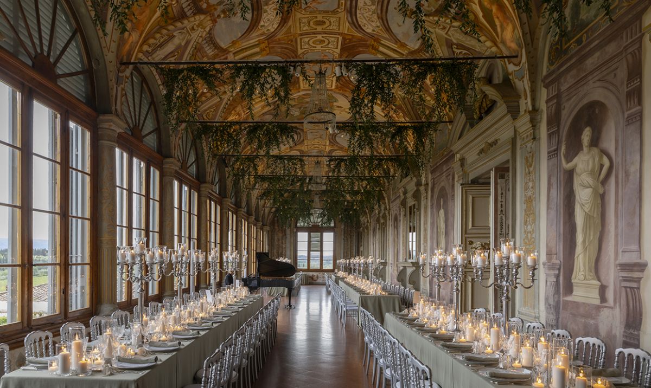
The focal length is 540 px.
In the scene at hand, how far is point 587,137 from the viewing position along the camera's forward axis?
5957mm

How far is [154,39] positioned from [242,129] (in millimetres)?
3789

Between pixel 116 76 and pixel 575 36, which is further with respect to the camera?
pixel 116 76

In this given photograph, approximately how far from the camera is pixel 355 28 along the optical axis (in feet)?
35.4

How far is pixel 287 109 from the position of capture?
929 centimetres

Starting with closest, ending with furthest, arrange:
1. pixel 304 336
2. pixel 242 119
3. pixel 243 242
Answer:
pixel 304 336, pixel 242 119, pixel 243 242

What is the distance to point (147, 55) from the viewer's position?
30.8 feet

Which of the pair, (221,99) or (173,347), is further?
(221,99)

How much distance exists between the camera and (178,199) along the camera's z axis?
13.0 metres

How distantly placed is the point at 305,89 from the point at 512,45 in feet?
27.1

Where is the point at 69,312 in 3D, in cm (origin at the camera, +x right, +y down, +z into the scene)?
(-337, 156, 716)

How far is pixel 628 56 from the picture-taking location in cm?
517

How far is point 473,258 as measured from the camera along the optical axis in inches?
254

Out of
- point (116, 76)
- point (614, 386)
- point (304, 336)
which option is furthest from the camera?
point (304, 336)

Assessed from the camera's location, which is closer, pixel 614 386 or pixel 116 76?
pixel 614 386

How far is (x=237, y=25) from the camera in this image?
995cm

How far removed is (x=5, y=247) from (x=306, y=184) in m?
14.4

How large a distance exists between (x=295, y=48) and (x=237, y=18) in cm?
236

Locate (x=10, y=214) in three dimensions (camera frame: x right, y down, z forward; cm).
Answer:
(-339, 22, 585)

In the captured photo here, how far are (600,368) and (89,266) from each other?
260 inches

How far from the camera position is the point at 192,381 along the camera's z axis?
18.6 ft

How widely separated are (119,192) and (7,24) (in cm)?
385

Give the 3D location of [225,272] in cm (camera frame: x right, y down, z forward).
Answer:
(-326, 257, 1770)
